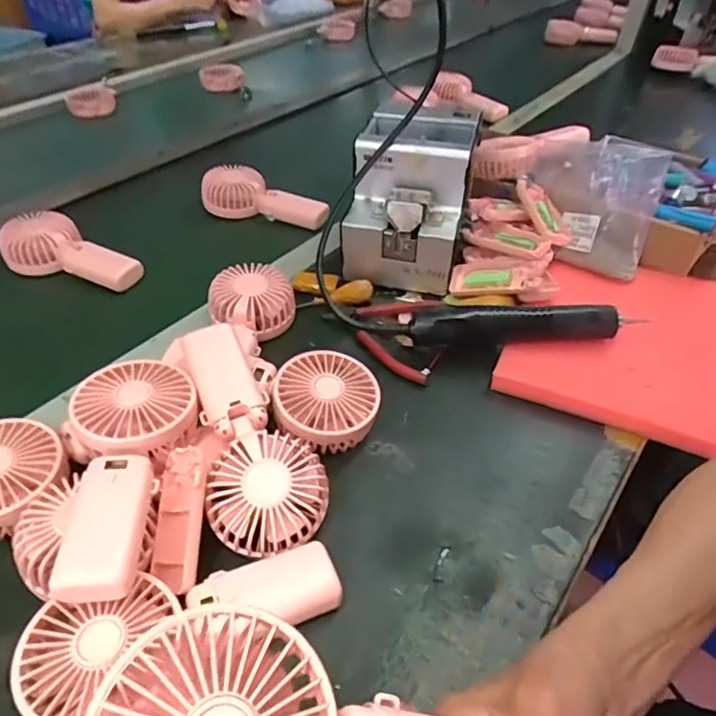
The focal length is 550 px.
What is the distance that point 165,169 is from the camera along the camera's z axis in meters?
0.904

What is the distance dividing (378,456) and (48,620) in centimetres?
25.3

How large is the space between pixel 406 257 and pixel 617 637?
39.8 cm

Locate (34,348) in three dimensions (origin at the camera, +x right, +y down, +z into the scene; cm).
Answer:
(-41.8, -1.2, 70.5)

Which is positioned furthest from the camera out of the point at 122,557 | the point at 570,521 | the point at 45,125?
the point at 45,125

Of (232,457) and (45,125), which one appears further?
(45,125)

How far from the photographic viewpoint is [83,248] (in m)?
0.643

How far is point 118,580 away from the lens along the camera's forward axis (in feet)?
1.043

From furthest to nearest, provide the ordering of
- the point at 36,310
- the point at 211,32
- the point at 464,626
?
1. the point at 211,32
2. the point at 36,310
3. the point at 464,626

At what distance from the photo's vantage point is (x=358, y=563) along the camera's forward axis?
1.276ft

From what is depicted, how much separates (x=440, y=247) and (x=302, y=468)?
291mm

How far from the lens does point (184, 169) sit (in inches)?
36.73

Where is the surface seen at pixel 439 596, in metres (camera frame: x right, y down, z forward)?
(0.056, 0.163, 0.373)

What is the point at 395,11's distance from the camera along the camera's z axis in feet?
5.062

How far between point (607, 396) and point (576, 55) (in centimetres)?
119.9

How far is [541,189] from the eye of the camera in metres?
0.630

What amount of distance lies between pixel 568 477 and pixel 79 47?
1342 mm

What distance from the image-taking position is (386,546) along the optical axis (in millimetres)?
401

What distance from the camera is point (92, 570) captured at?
31.5 centimetres

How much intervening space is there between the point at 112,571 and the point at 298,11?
152.4 centimetres

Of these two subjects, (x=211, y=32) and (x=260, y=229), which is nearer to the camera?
(x=260, y=229)

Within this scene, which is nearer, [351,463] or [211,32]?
[351,463]

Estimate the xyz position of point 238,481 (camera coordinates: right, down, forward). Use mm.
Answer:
(-83, 86, 379)
